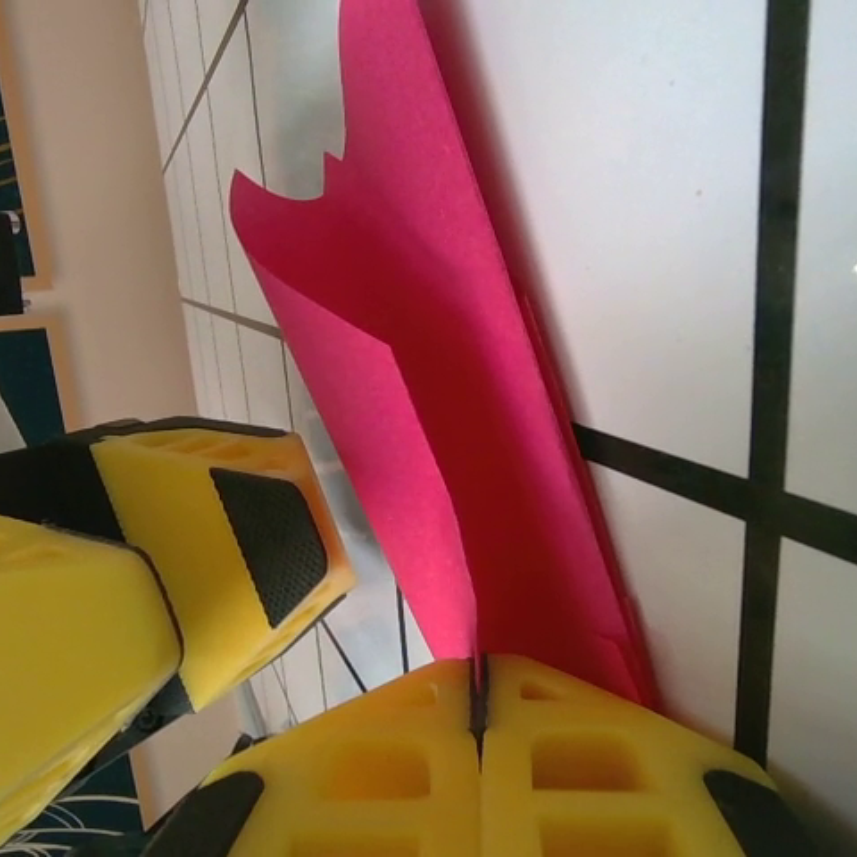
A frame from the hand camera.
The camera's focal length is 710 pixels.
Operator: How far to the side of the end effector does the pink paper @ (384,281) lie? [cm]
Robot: left 1.5
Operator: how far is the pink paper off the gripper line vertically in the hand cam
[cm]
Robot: up 4.4
